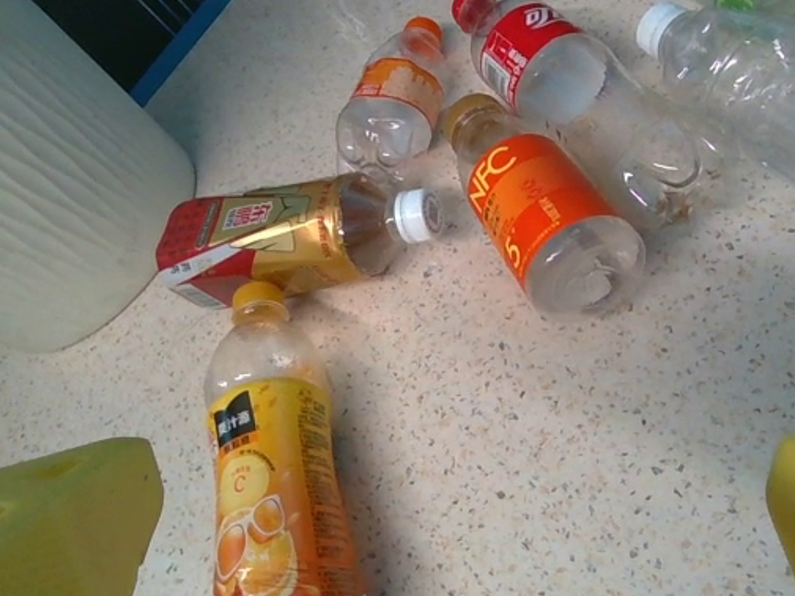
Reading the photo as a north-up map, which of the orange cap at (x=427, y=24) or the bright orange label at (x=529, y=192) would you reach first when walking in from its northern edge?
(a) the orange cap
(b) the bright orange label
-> a
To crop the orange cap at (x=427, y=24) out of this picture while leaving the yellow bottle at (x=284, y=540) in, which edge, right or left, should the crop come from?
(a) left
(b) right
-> b
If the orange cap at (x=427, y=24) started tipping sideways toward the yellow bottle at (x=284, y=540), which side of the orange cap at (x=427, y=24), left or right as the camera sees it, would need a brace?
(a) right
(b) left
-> b
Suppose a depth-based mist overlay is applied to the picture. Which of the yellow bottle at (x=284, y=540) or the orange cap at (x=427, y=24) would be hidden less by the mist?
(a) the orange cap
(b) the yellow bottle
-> b
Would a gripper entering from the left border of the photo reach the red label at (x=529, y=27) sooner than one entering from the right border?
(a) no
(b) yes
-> a
